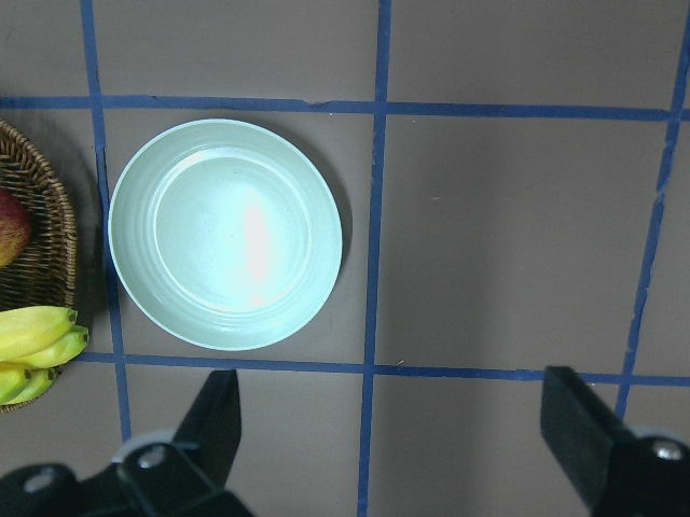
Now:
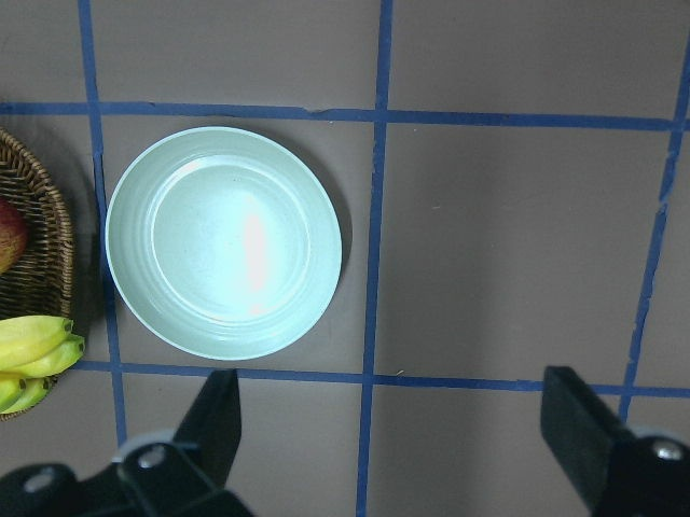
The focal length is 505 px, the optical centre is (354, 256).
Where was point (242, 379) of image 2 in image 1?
[243, 372]
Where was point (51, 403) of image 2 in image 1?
[55, 394]
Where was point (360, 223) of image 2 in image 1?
[360, 214]
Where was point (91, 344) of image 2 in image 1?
[94, 335]
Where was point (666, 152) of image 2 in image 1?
[664, 142]
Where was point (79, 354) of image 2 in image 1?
[83, 345]
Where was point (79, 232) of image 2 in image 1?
[82, 224]
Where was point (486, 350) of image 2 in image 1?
[486, 340]
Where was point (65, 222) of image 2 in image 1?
[68, 214]
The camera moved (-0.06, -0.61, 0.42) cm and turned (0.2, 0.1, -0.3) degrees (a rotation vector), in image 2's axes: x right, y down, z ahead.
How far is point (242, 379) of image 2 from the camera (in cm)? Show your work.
Match in image 1: (243, 372)
Lens distortion: small
Without the rotation = (243, 372) rotated by (-0.2, -0.1, 0.3) degrees = (241, 373)
Disparity in y = 373 - 379 = -6 px, too small to triangulate
Depth by eye ≈ 47.2 cm
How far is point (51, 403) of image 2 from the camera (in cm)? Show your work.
Match in image 1: (55, 394)
Lens distortion: small
Without the rotation = (55, 394) rotated by (-0.2, -0.1, 0.3) degrees = (53, 394)
Disparity in y = 394 - 403 = -9 px, too small to triangulate
Depth by eye ≈ 48.6 cm
